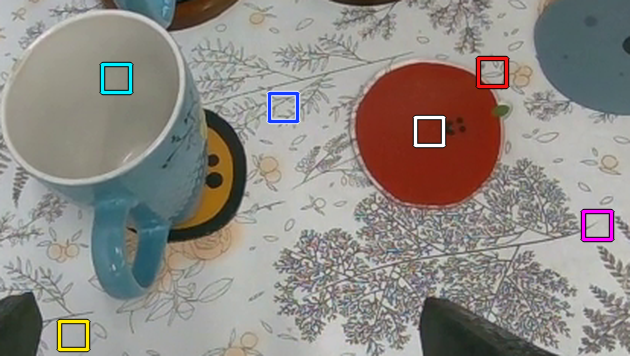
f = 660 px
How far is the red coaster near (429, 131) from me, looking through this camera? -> 36.6 cm or so.
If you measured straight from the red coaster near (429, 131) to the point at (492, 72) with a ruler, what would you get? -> Around 5.0 cm.
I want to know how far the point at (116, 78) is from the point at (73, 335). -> Best guess: 13.8 cm.
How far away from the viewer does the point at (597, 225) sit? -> The depth is 34.1 cm.
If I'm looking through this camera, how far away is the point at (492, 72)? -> It's about 37.9 cm away.
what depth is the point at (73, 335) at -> It's about 33.3 cm away.
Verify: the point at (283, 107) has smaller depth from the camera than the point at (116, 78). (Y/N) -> N.
